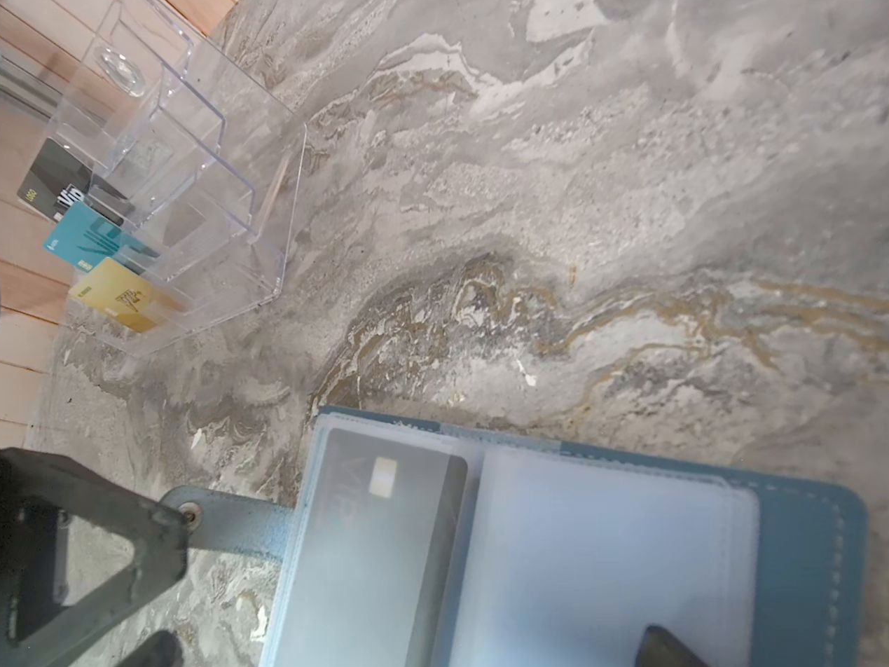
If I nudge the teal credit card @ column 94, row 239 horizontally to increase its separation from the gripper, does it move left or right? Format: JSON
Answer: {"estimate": "left"}
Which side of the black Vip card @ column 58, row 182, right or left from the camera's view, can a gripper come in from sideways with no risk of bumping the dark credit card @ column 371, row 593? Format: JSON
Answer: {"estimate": "left"}
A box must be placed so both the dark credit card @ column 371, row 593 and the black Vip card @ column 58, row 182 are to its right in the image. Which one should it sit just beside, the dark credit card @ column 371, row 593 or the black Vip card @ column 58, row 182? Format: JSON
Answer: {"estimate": "the black Vip card"}
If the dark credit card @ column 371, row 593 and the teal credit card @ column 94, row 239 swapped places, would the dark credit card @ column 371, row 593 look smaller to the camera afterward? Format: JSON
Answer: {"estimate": "yes"}
